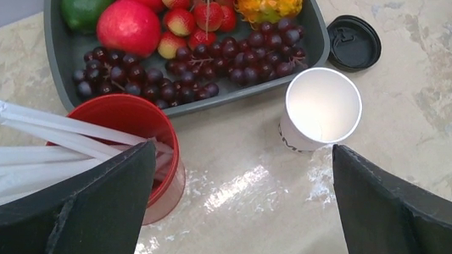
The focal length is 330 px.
<question>To center the gripper on the lidless white cup @ (324, 105), go left or right?
[A] left
[B] right</question>
<answer>[B] right</answer>
<question>Which is more near to the fingers, the red cup @ (128, 113) or the fruit tray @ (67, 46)?
[A] the fruit tray
[B] the red cup</question>
<answer>[B] the red cup</answer>
<question>After going 4 inches forward, am I still short of the lidless white cup @ (324, 105)?
[A] No
[B] Yes</question>
<answer>[B] Yes</answer>
